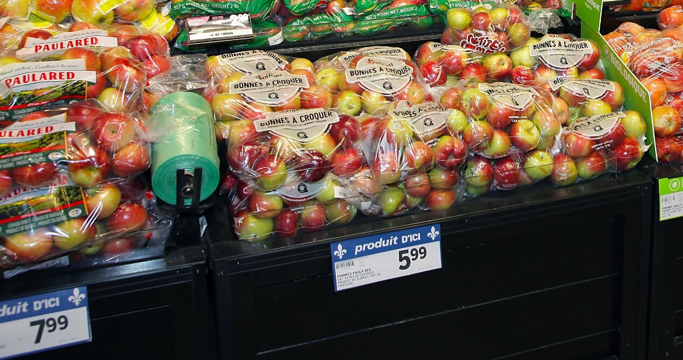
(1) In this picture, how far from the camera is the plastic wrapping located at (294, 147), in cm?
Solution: Maybe 168.6 cm.
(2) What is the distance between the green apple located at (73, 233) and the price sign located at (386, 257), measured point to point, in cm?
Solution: roughly 55.3 cm
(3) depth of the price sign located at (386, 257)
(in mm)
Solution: 1727 mm.
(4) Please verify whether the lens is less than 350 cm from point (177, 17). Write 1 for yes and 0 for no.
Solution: 1
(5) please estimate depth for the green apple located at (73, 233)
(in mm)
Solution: Roughly 1557 mm from the viewpoint.
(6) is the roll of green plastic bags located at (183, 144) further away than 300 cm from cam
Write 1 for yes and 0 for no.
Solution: 0
